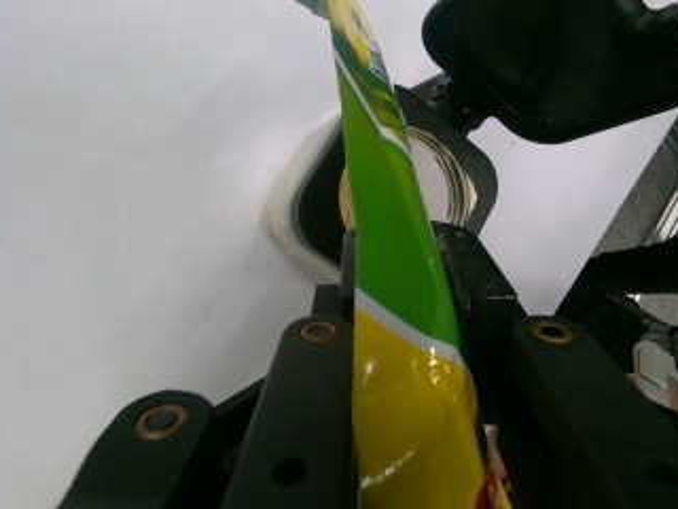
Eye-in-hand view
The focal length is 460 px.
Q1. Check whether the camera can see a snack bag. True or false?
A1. true

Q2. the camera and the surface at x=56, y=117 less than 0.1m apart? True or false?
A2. false

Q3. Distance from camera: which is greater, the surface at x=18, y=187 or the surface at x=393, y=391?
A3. the surface at x=18, y=187

